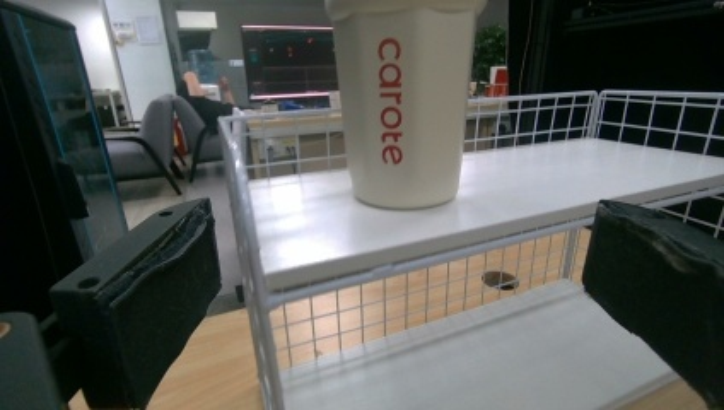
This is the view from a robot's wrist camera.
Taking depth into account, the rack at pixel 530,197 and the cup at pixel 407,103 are 106 mm apart.
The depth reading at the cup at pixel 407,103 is 196 mm.
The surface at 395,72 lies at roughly 191 mm from the camera.
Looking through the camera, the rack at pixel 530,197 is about 238 mm away.
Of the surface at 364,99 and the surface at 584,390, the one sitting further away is the surface at 584,390.
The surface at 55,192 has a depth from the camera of 1088 mm.
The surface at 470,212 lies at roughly 217 mm from the camera.
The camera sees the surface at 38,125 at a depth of 1028 mm.
